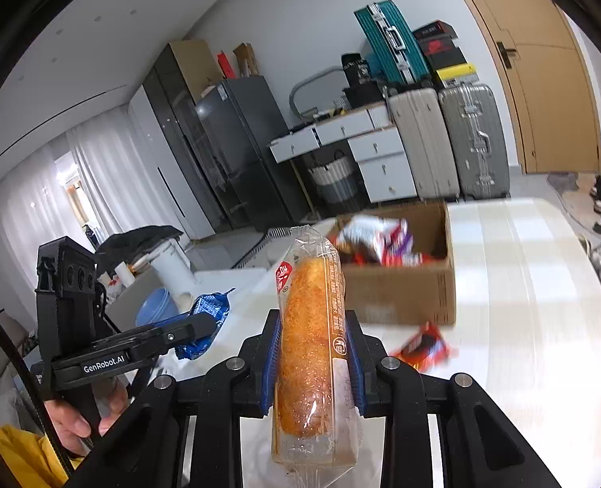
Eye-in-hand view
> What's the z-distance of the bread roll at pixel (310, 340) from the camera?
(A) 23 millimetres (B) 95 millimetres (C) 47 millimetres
(B)
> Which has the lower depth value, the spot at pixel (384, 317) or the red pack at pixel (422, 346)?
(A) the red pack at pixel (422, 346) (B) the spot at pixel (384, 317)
(A)
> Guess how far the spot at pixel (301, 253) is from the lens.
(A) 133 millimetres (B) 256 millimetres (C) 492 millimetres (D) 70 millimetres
(A)
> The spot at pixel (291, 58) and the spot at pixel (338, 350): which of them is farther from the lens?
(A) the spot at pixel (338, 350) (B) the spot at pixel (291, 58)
(B)
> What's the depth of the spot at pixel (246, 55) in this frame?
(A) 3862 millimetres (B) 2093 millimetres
(B)
